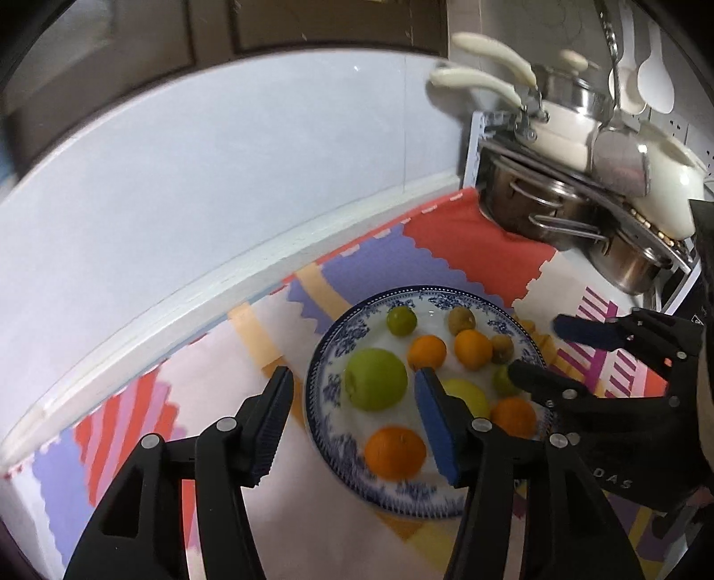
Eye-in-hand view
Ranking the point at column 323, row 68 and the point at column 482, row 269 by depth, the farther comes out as the point at column 482, row 269.
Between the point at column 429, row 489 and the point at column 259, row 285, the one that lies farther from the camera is the point at column 259, row 285.
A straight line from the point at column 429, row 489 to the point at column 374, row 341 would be 139 mm long.
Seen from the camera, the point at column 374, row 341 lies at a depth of 251 mm.
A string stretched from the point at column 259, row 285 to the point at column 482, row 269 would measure 265 mm.
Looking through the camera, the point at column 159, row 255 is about 203 mm away.
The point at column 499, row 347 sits 218 mm from the camera.
